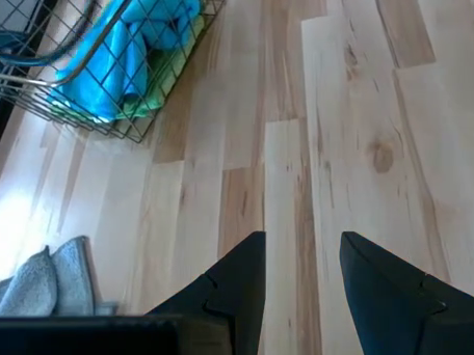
Sliding the light blue towel at (x=152, y=26) straight sideways out of the frame, which way is the shorter trip, left or right?
Left

Which side edge of the frame is the grey towel at (x=48, y=290) closest to: left or right?
Left

